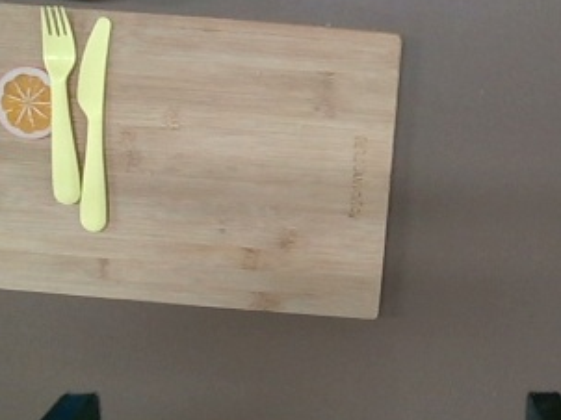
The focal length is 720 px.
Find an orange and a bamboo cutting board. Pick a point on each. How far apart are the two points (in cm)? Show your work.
Orange: pixel (23, 91), depth ≈ 57.3 cm
Bamboo cutting board: pixel (249, 129), depth ≈ 57.8 cm
Offset across the image ≈ 18.3 cm
Depth offset = 57.8 − 57.3 = 0.5 cm
Total distance = √(offset across the image² + depth offset²) = √(18.3² + 0.5²) = 18.3 cm
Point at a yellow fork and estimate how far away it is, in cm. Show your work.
Pixel: (60, 52)
Opposite edges: (56, 5), (67, 202)
Size in pixels = √((67 − 56)² + (202 − 5)²) = 197 px
Actual size ≈ 15.7 cm
Distance = focal length × actual size ÷ size in pixels = 720 × 15.7 ÷ 197 = 57.4 cm
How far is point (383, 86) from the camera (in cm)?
57.2
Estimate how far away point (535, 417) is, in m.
0.14
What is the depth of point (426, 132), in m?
0.59
